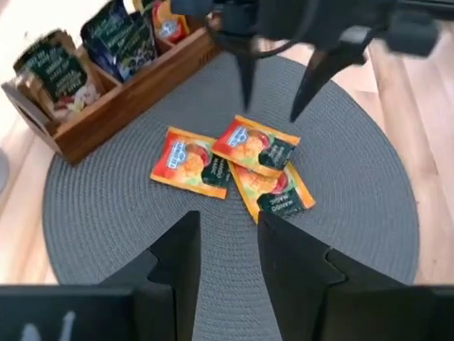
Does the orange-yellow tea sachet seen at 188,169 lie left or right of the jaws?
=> left
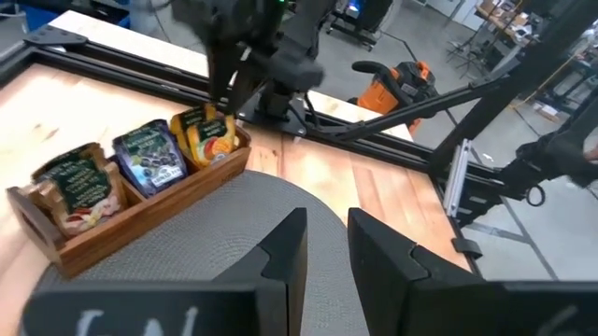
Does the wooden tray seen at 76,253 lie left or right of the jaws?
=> left
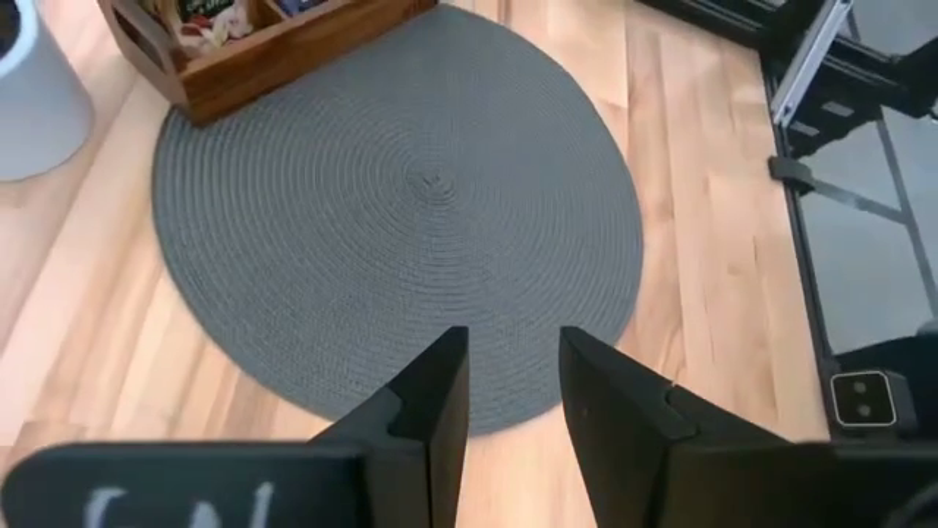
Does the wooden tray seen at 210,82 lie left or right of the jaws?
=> left
